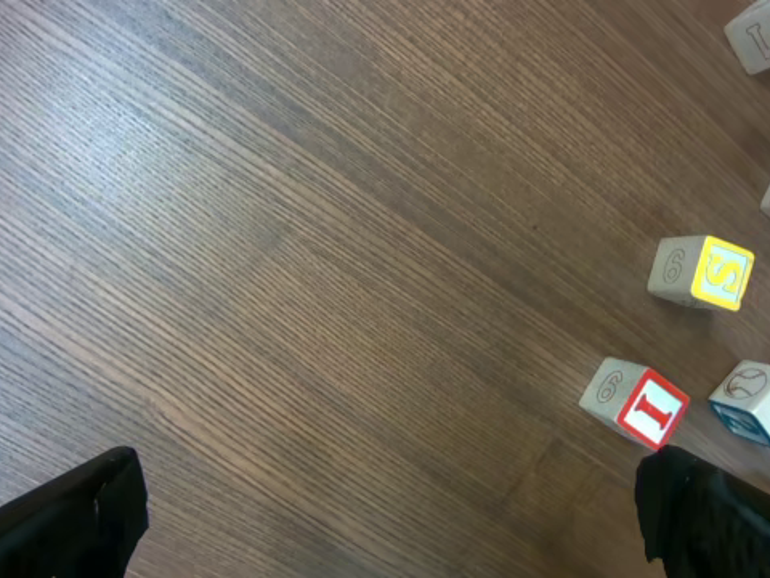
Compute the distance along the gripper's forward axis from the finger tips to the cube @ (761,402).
Approximately 133 mm
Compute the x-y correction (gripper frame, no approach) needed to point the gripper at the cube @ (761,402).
177 mm right, 88 mm down
